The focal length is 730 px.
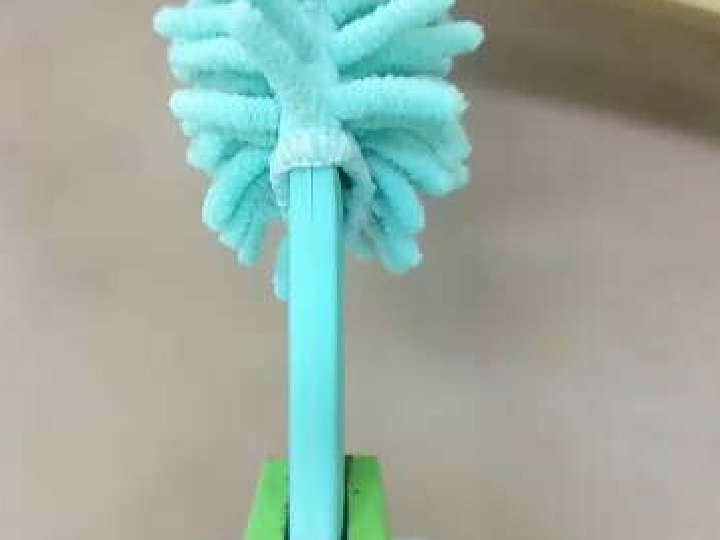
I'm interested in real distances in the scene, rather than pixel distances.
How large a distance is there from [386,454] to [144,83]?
0.322 meters

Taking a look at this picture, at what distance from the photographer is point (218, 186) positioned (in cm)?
14.0

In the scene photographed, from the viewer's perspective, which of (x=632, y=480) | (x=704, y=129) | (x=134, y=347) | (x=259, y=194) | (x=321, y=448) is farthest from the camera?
(x=134, y=347)

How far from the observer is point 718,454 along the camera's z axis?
0.385 m

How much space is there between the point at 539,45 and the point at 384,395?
249mm

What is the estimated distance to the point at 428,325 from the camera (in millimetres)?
439

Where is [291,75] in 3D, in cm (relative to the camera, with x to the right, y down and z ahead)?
(-1.2, -3.4, 12.3)

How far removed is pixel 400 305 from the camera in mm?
444

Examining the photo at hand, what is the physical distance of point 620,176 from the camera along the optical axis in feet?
1.414

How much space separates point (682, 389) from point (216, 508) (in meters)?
0.297

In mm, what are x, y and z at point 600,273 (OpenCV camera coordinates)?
(145, 1, 422)

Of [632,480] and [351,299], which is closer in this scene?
[632,480]

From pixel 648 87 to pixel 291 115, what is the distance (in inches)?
15.02

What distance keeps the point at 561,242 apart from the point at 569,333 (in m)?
0.055

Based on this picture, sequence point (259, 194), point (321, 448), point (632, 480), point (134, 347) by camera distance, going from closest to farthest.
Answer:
1. point (321, 448)
2. point (259, 194)
3. point (632, 480)
4. point (134, 347)

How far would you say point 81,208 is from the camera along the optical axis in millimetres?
509

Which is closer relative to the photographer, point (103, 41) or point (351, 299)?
point (351, 299)

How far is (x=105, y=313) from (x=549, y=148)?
0.319 metres

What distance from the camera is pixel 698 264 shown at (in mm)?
410

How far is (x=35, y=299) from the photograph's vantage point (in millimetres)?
503

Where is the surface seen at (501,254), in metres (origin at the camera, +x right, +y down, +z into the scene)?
(0.086, -0.009, 0.438)

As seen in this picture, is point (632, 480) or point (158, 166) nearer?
point (632, 480)

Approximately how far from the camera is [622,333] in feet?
1.353
